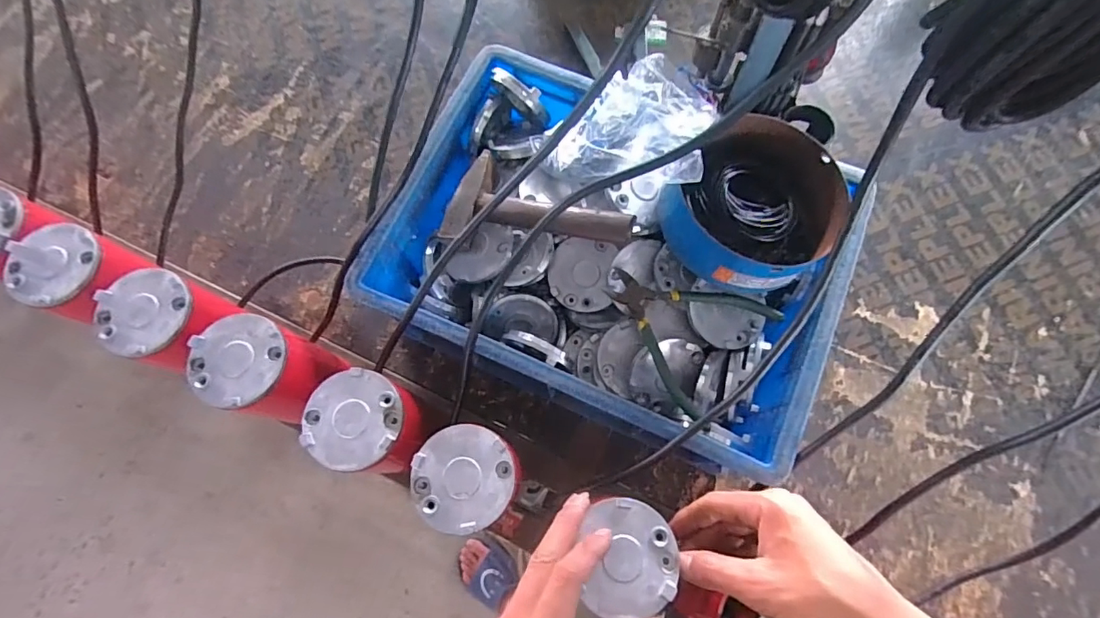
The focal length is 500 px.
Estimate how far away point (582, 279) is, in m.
0.49
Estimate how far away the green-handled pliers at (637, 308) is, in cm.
44.4
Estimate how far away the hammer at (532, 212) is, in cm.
45.4
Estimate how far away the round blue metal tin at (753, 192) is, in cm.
43.3
